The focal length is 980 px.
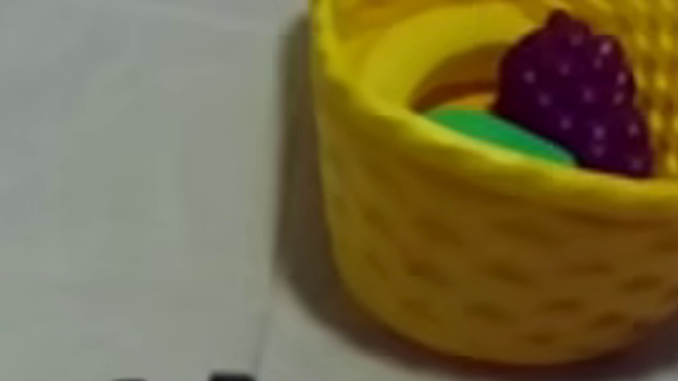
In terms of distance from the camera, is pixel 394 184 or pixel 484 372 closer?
pixel 394 184

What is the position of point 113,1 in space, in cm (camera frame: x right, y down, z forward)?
(-10.8, -9.2, 45.8)

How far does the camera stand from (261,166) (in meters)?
0.392

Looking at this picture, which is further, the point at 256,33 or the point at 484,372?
the point at 256,33

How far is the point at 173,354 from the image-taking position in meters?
0.319

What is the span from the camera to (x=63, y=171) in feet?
1.218

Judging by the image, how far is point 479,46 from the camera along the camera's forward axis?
1.403 ft

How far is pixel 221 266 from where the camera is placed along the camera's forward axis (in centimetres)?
35.1

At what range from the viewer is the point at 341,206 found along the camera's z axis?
31.3 cm

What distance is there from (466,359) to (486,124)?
10.1cm

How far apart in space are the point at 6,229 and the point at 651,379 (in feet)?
0.813

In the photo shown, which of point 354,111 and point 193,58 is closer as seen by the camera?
point 354,111

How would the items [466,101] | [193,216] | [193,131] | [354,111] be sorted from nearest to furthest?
[354,111] < [193,216] < [193,131] < [466,101]

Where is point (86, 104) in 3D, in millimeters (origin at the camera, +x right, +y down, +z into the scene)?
(-106, -37, 401)

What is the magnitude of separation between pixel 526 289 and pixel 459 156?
0.062m

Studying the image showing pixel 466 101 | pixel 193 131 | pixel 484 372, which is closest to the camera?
pixel 484 372

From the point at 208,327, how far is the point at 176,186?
6.9cm

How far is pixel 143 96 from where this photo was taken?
411 millimetres

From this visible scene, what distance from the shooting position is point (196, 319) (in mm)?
332

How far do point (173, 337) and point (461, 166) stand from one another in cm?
12.3

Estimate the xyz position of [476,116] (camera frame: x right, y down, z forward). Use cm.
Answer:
(5.7, -3.0, 40.2)

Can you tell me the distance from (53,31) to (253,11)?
0.098m

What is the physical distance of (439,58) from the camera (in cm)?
41.7
